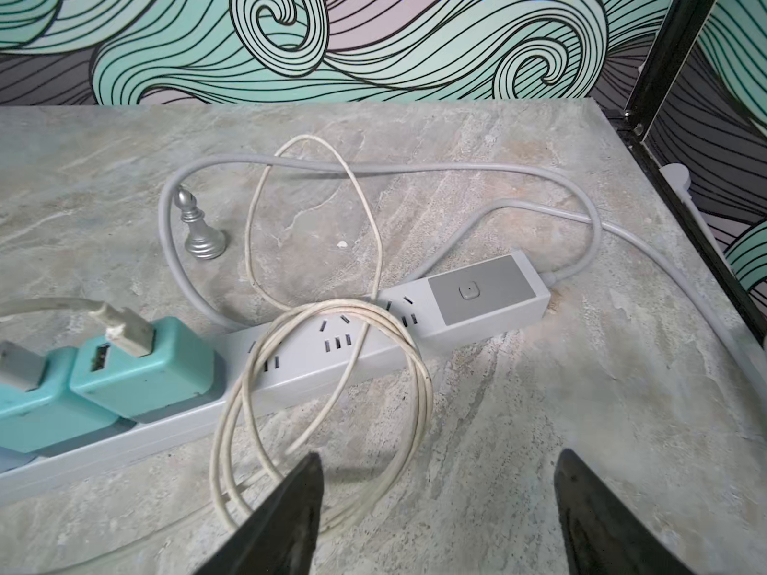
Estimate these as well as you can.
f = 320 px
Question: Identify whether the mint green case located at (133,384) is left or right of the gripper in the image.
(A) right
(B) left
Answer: (B)

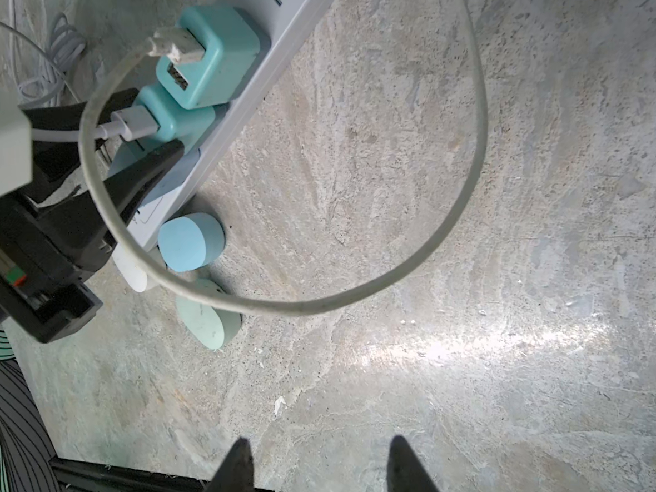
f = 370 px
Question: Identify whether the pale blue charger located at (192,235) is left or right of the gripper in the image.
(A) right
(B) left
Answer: (B)

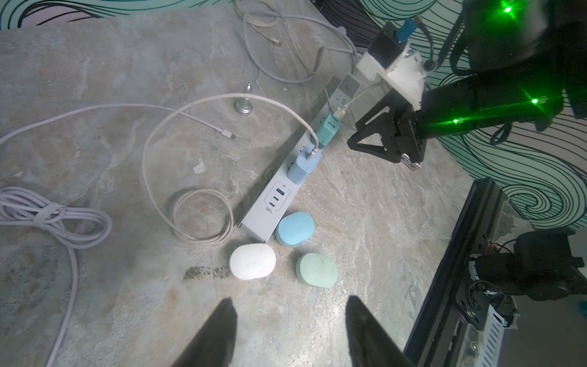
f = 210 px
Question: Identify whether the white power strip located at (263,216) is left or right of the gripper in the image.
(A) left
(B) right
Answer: (A)

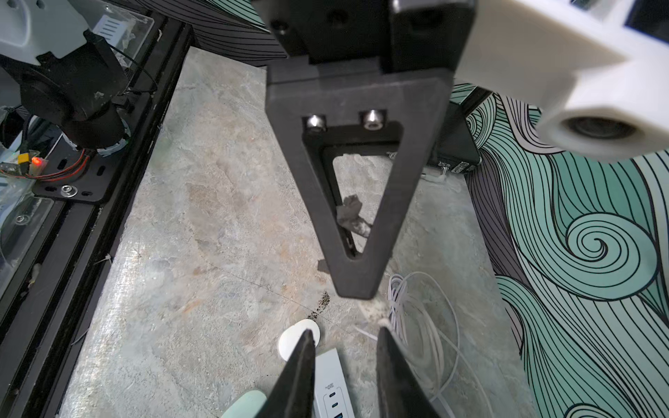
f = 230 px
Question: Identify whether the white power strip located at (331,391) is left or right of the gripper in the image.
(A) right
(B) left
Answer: (B)

